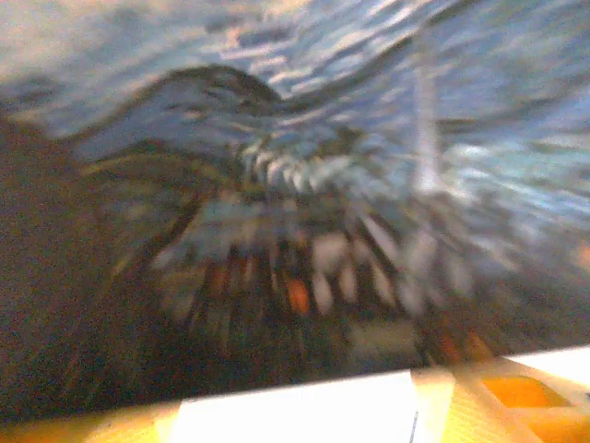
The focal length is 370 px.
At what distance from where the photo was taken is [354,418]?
131 millimetres

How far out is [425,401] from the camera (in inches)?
3.42

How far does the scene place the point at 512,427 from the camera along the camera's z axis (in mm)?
56

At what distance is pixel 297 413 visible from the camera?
0.129 m

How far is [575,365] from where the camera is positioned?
0.132 meters

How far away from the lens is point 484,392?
0.065m

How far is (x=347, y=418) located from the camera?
13.1 centimetres

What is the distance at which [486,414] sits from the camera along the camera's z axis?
0.200 ft
